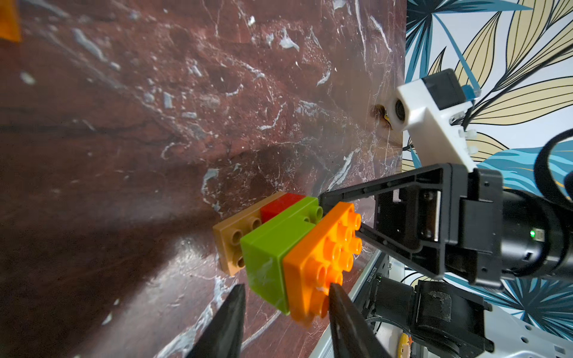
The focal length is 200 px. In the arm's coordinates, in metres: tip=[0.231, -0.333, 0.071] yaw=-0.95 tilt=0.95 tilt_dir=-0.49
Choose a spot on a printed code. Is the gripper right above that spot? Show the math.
Printed code: at (373, 273)
Spot straight below the gripper: (285, 291)
Error right in the image ≈ 0.317 m
Error up in the image ≈ -0.144 m, ignoring height (the point only appears above the landing spot because of the viewpoint)
Image right, in the arm's axes = (cos(yaw), sin(yaw)) = (cos(-0.95), sin(-0.95)) = (0.582, -0.813)
Image up, in the arm's axes = (-sin(yaw), cos(yaw)) = (0.813, 0.582)
Move = error right · image right + error up · image up = 0.317 · (0.582, -0.813) + (-0.144) · (0.813, 0.582) = (0.067, -0.342) m
New position = tip + move = (0.231, -0.333) + (0.067, -0.342) = (0.298, -0.675) m
Length of the move = √(0.067² + (-0.342)²) = 0.349 m
Lined up (within 0.02 m)? 0.349 ≥ 0.02, so no
